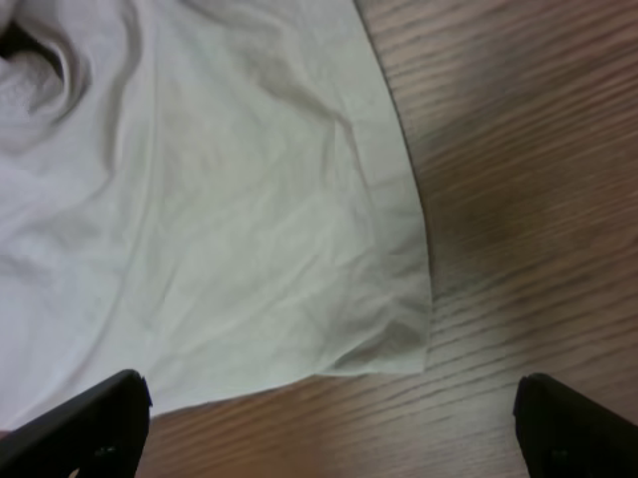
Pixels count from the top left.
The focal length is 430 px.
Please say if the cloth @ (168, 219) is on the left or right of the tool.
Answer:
left
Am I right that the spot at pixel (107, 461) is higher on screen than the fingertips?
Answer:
no
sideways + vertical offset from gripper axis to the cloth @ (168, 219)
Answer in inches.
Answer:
left: 4.3; down: 1.5
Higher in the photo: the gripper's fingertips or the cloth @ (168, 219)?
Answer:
the cloth @ (168, 219)
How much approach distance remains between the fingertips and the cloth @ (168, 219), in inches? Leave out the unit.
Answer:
7.6
